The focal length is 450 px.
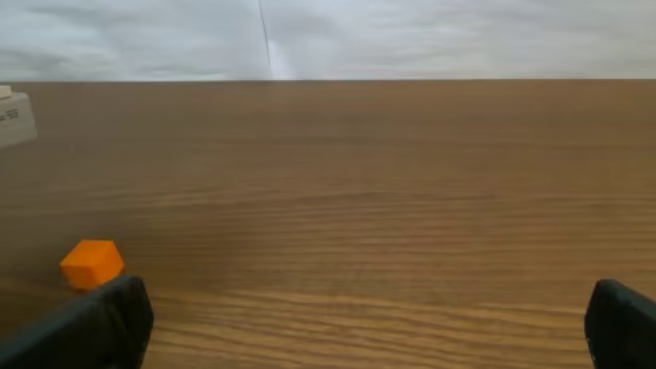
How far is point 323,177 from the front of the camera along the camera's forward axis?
44.9cm

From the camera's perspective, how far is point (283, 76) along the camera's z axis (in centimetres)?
65.5

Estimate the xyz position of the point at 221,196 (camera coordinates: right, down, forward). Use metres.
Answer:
(-0.100, 0.011, 0.441)

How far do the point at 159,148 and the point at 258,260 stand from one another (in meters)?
0.236

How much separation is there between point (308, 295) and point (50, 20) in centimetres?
60.9

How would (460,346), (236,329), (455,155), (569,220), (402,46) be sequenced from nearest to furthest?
(460,346), (236,329), (569,220), (455,155), (402,46)

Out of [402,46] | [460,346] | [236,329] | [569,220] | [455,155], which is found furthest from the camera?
[402,46]

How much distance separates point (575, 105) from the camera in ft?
1.690

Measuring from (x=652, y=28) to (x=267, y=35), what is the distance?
0.497m

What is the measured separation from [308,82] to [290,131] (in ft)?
0.470

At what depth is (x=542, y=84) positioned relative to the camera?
22.38 inches

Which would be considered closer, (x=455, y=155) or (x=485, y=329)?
(x=485, y=329)

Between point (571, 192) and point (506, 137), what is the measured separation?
0.107 metres

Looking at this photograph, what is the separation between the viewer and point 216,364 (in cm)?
28.9

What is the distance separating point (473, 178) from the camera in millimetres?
421

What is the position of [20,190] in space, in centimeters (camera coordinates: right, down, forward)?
(-31.2, 0.5, 48.6)

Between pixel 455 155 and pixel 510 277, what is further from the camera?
pixel 455 155

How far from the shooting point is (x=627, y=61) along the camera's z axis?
1.789ft

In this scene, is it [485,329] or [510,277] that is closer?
[485,329]

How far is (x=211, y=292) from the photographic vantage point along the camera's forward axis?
34.3 cm

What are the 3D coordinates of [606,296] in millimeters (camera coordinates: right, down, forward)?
(56, 23, 88)

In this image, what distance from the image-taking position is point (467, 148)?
0.464 m

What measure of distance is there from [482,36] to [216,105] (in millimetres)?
361
